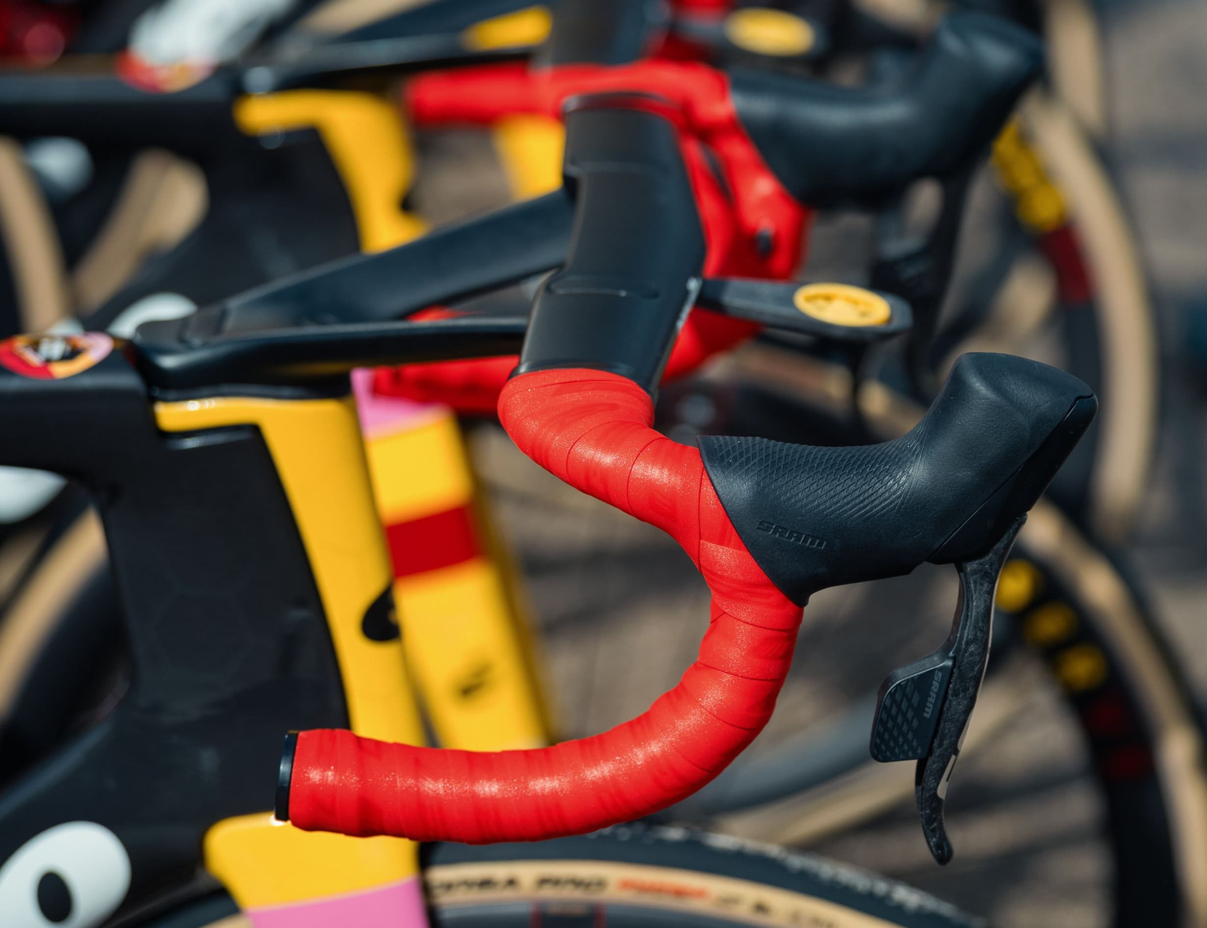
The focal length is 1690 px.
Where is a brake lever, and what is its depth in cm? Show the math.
Location: (940, 694)
Edges: (931, 853), (1015, 520)
Span in the image = sqrt((1015 - 931)^2 + (853 - 520)^2) = 343 px
True span ≈ 11.0 cm
Distance = focal length * true span / span in the image = 1690 * 11.0 / 343 = 54.2 cm
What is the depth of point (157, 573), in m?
0.66
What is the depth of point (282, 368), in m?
0.64
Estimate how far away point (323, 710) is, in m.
0.69
